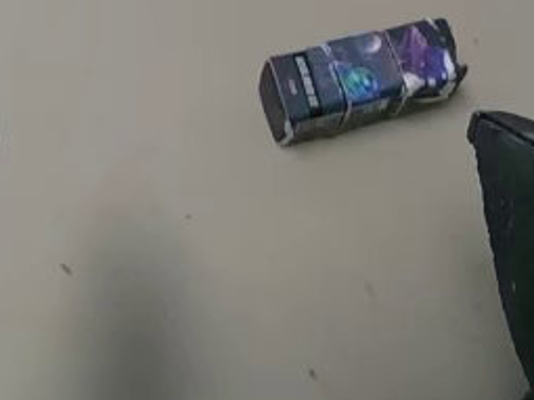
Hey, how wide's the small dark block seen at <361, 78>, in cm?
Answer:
1.9 centimeters.
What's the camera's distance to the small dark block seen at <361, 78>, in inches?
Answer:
6.9 inches.
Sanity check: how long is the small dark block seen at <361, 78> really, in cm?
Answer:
4.3 centimeters.
